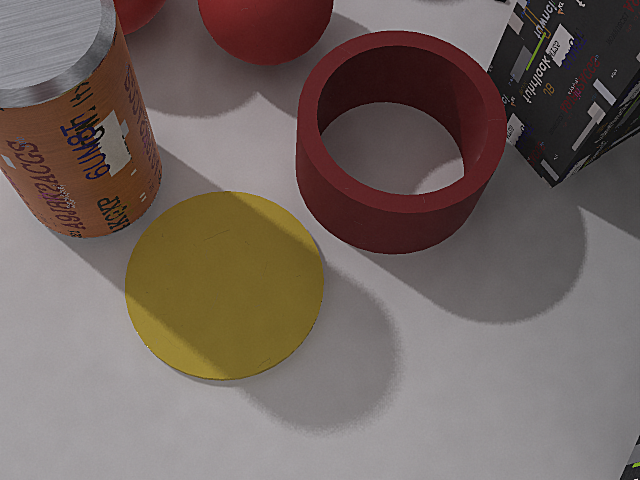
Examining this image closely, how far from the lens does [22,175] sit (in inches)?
11.92

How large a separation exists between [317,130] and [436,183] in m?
0.078

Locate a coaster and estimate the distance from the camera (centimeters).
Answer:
[224, 285], 35.3 centimeters

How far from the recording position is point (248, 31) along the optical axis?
1.180 feet

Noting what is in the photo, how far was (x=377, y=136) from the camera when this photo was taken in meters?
0.391

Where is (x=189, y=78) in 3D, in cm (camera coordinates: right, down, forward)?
(-6.7, -8.3, 39.9)

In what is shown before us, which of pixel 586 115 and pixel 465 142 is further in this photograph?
pixel 465 142

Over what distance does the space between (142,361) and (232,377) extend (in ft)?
0.135

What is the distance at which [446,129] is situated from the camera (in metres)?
0.394

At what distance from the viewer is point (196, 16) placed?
41.4cm

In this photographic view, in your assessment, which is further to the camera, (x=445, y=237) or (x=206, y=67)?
(x=206, y=67)

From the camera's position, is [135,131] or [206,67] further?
[206,67]

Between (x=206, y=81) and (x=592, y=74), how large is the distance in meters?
0.190

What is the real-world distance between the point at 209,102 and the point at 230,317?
11.6cm

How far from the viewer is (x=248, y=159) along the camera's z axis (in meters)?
0.383

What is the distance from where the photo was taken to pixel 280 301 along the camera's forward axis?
35.2 centimetres

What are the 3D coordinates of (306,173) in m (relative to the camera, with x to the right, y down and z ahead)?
(-0.006, -0.030, 0.347)

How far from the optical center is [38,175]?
299 mm
